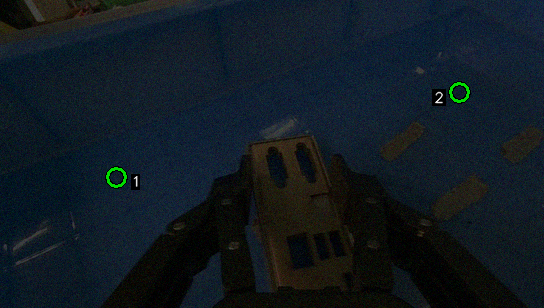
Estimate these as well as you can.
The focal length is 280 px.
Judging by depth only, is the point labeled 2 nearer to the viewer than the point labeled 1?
no
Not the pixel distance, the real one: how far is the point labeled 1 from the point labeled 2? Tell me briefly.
Estimated: 0.322 m.
